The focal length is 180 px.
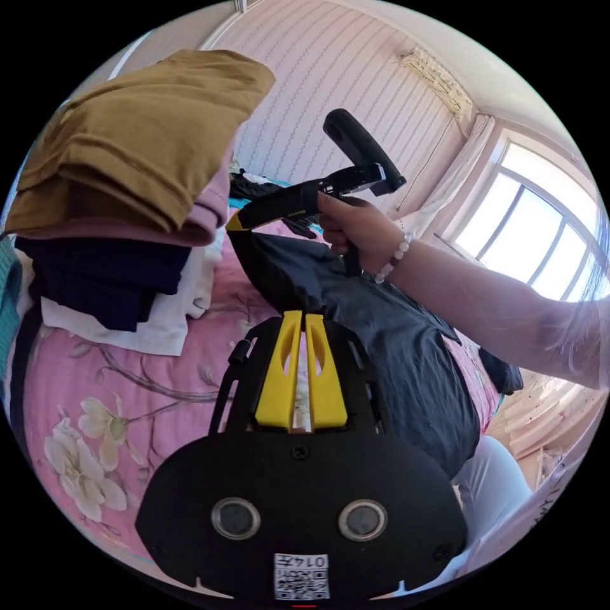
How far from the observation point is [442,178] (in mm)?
1553

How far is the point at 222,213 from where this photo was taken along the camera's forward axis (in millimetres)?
150

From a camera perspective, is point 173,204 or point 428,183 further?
point 428,183

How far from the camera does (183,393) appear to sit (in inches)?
6.69

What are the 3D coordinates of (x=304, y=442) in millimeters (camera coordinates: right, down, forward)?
(-1, 42, 49)

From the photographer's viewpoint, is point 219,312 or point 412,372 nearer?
point 219,312

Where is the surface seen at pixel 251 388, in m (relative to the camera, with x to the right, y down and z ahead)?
(-0.023, 0.033, 0.070)

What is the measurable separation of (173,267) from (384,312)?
0.519m

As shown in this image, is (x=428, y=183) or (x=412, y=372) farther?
(x=428, y=183)

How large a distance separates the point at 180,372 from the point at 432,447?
464 millimetres

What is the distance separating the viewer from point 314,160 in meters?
1.464

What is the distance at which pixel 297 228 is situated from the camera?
2.194ft

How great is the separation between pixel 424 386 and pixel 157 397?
50.8 cm

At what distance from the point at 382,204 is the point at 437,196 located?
771 millimetres

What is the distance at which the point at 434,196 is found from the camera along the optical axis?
1.658m

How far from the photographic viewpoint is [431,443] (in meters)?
0.250

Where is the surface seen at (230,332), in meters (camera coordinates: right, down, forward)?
(-0.115, 0.030, 0.256)

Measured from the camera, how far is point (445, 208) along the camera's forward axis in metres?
1.677

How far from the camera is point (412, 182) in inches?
66.59

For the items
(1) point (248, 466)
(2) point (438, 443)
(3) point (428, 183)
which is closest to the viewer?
(1) point (248, 466)

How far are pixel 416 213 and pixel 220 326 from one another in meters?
2.628

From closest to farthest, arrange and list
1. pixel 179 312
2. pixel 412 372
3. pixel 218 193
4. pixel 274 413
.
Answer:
pixel 274 413, pixel 218 193, pixel 179 312, pixel 412 372

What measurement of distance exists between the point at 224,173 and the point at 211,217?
51mm
